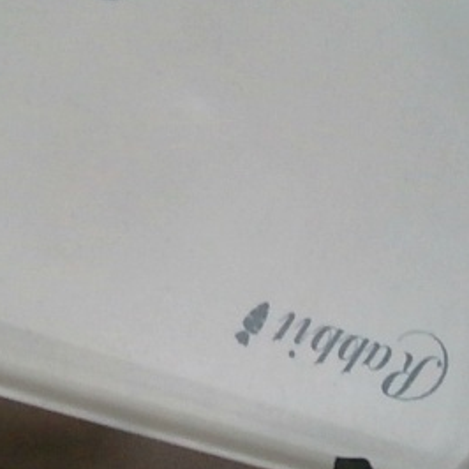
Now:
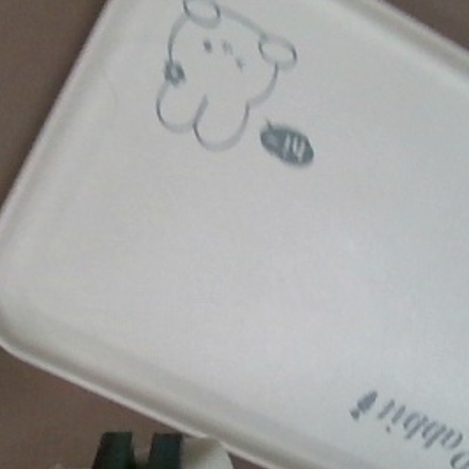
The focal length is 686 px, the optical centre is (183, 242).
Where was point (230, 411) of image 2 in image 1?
[57, 356]
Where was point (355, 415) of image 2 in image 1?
[242, 338]
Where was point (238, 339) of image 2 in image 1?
[56, 247]
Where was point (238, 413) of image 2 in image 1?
[71, 357]
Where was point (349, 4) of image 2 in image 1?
out of view
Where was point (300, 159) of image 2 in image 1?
out of view
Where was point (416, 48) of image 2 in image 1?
out of view
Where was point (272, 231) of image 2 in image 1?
[85, 90]
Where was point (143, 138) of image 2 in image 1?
out of view
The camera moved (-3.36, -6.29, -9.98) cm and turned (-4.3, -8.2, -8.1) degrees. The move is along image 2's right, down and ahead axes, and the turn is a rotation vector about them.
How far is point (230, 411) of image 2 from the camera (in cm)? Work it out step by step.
Same point in image 1: (57, 356)
Lens distortion: small
Without the rotation = (57, 356) rotated by (4.3, 8.2, 8.1) degrees = (146, 291)
Disparity in y = 291 − 411 = -120 px
Pixels from centre = 291 − 242 = 49 px
Depth = (focal length × move down − pixels from centre × move ahead) / disparity = (686 × (-6.29) − 49 × (-9.98)) / (-120) = (-4314.94 − (-489.02)) / (-120) = -3825.92 / (-120) = 31.9 cm
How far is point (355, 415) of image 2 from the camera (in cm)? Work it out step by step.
Same point in image 1: (242, 338)
Lens distortion: small
Without the rotation = (242, 338) rotated by (4.3, 8.2, 8.1) degrees = (331, 302)
Disparity in y = 302 − 415 = -113 px
Pixels from centre = 302 − 242 = 60 px
Depth = (focal length × move down − pixels from centre × move ahead) / disparity = (686 × (-6.29) − 60 × (-9.98)) / (-113) = (-4314.94 − (-598.8)) / (-113) = -3716.14 / (-113) = 32.9 cm
